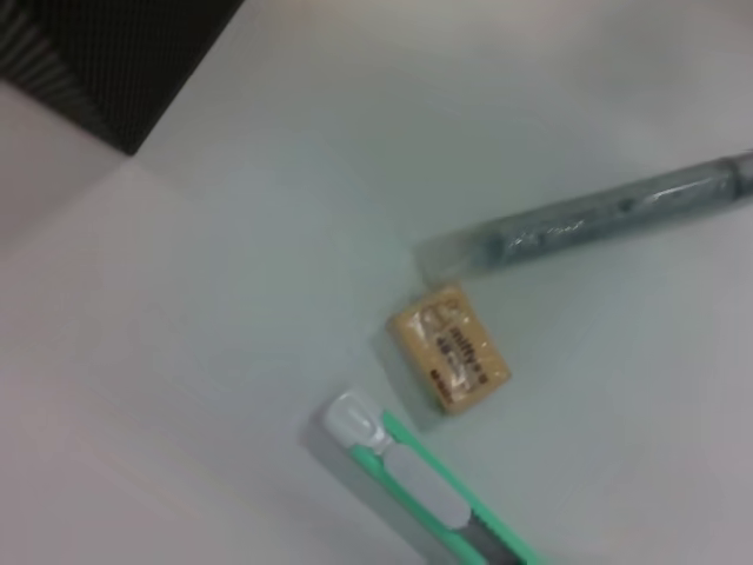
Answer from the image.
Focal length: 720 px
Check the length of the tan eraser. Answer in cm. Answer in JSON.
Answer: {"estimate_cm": 3.2}
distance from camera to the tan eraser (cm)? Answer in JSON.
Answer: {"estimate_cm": 20.0}
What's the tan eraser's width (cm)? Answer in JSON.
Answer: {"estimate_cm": 2.1}
